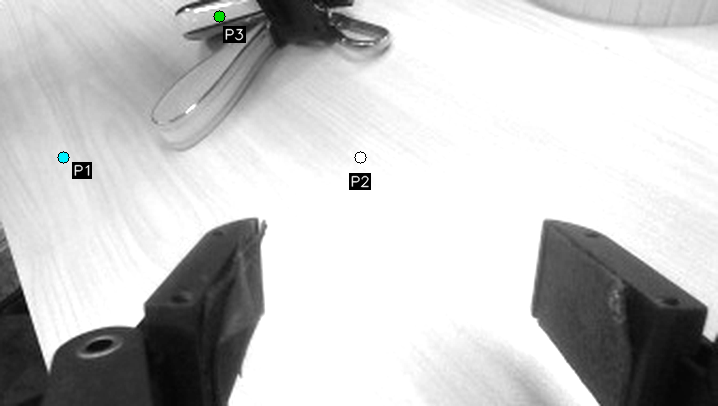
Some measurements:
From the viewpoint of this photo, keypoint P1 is 23.7 cm away.
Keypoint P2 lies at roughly 18.6 cm from the camera.
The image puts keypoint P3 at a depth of 24.2 cm.
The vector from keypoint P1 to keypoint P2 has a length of 16.1 cm.
